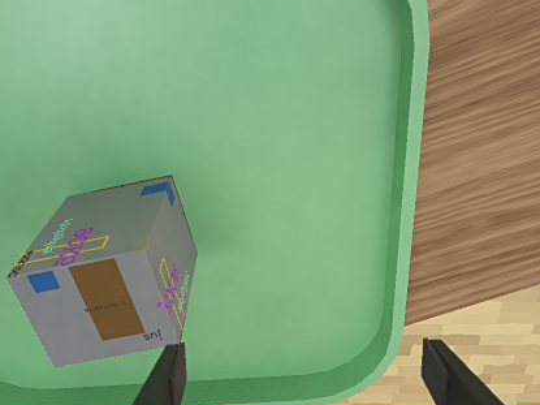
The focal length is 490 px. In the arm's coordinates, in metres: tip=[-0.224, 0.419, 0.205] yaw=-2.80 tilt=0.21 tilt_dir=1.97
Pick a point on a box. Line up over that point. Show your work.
Box: pixel (109, 272)
Going straight down, the gripper lands at: (278, 150)
Offset right in the image ≈ -0.076 m
Offset up in the image ≈ -0.023 m
Image right, in the arm's axes = (cos(yaw), sin(yaw)) = (cos(-2.80), sin(-2.80)) = (-0.942, -0.335)
Image up, in the arm's axes = (-sin(yaw), cos(yaw)) = (0.335, -0.942)
Move = offset right × image right + offset up × image up = -0.076 × (-0.942, -0.335) + (-0.023) × (0.335, -0.942) = (0.064, 0.047) m
Goal = tip + move = (-0.224, 0.419) + (0.064, 0.047) = (-0.160, 0.466) m
Length of the move = √(0.064² + 0.047²) = 0.079 m
Already lined up (within 0.02 m)? 0.079 ≥ 0.02, so no
